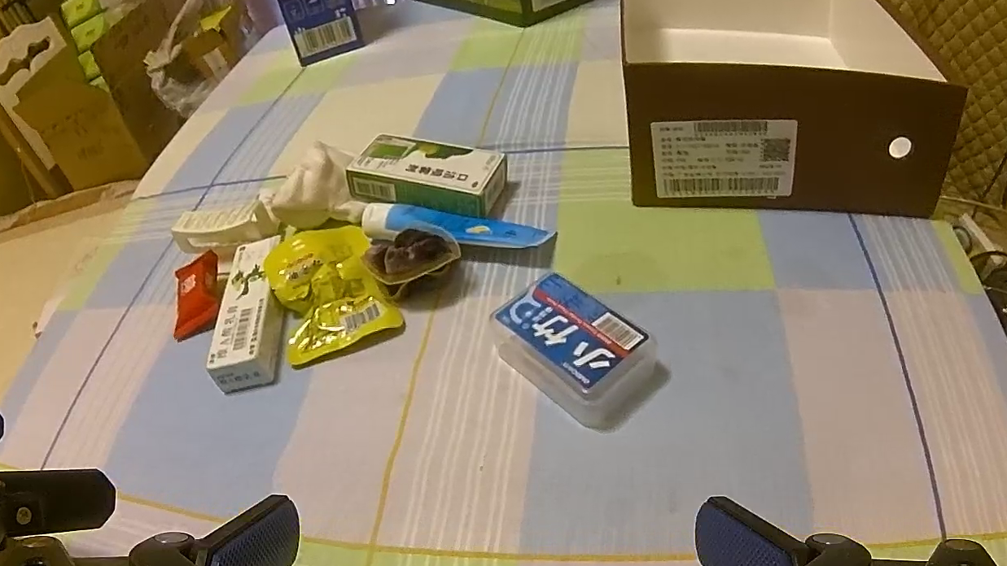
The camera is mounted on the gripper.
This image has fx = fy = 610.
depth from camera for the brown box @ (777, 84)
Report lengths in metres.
0.331 metres.
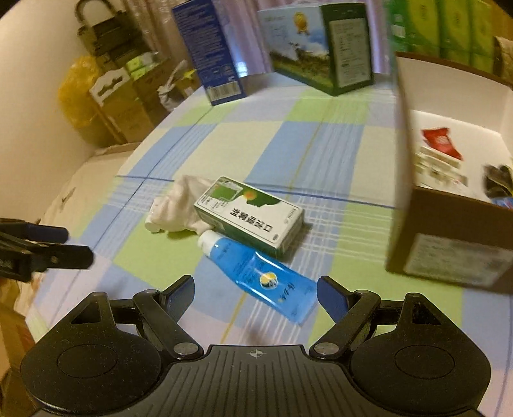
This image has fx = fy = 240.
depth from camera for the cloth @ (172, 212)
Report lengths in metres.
0.281 metres.
